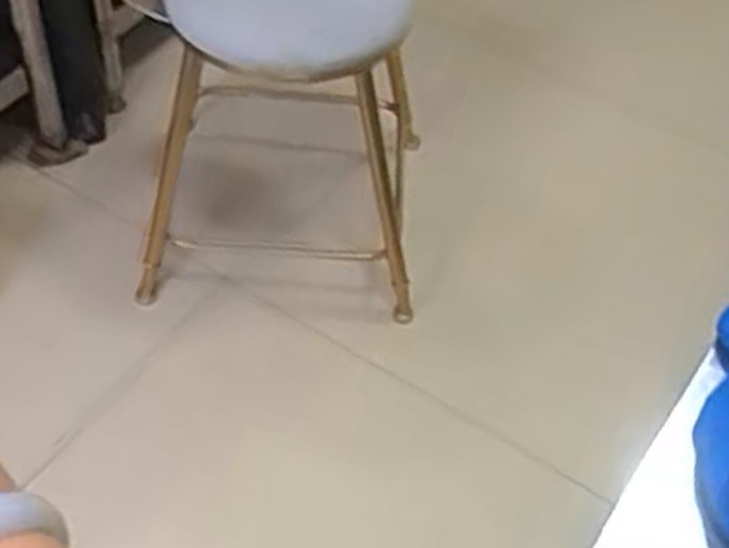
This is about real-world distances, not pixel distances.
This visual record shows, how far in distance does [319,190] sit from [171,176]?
285mm

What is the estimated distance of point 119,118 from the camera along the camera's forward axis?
2.088m

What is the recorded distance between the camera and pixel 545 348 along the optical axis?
217.5 cm

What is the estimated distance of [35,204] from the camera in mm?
1930

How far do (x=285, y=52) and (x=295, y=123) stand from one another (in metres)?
0.529

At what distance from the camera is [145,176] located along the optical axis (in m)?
1.853

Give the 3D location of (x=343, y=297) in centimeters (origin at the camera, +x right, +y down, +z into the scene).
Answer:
(-3.4, 4.0, 175.9)

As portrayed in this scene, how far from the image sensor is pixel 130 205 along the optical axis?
1854 millimetres

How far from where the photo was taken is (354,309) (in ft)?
5.773

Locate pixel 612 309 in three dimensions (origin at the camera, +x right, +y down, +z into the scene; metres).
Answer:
(0.521, 0.076, 2.212)

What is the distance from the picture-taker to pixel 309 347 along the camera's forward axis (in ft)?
5.588

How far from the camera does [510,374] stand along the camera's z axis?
2153 mm

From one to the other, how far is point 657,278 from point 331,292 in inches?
32.17

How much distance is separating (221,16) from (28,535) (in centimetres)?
128.9

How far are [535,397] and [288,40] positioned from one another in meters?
0.988

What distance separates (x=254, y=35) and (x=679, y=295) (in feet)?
3.825

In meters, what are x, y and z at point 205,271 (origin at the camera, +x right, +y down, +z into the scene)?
(-0.269, -0.003, 1.792)

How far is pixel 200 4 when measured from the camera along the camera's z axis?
148.5 centimetres
